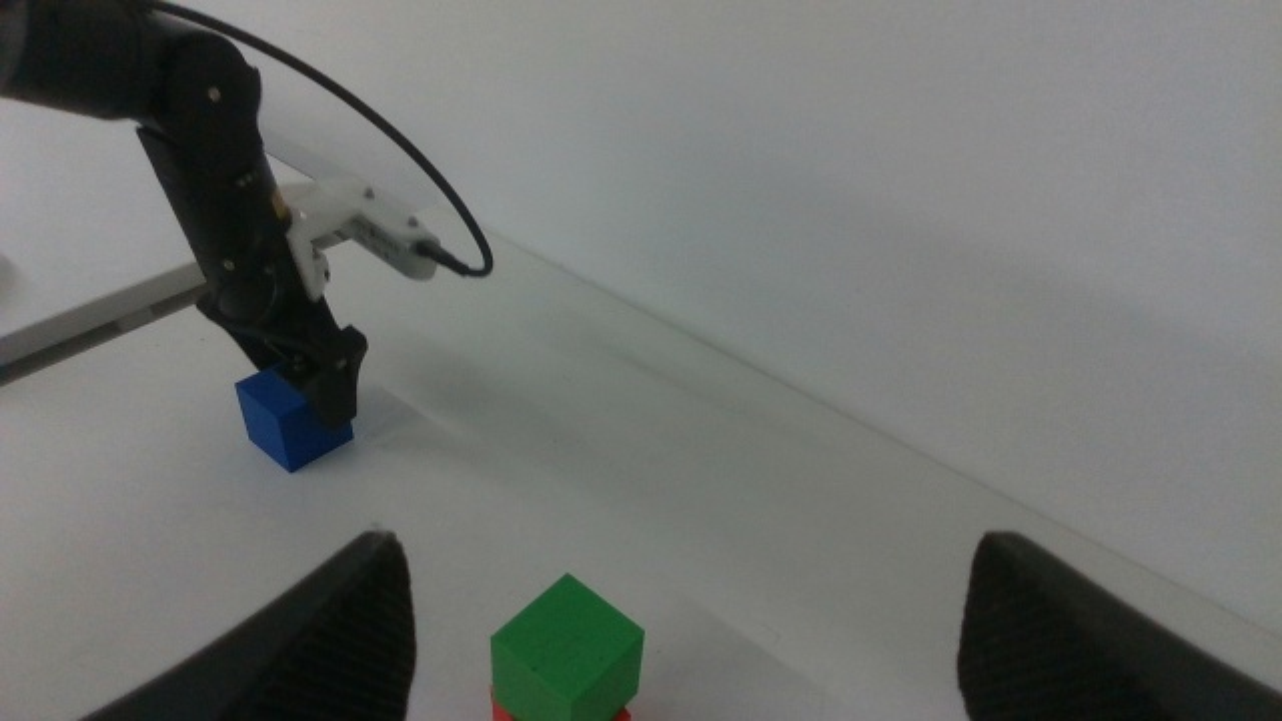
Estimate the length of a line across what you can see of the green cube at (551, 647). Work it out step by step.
Physical span ≈ 6.7 cm
Edge pixels: (491, 647), (642, 647)
Apparent span = 642 - 491 = 151 px
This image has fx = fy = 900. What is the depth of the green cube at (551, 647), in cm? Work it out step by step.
Depth = focal length × physical span / apparent span = 900 × 6.7 / 151 = 39.9 cm
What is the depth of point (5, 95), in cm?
38.7
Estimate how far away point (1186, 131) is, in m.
0.459
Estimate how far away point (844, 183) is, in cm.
59.6
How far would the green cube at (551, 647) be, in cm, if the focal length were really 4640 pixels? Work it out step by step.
Depth = focal length × physical span / apparent span = 4640 × 6.7 / 151 = 205.9 cm
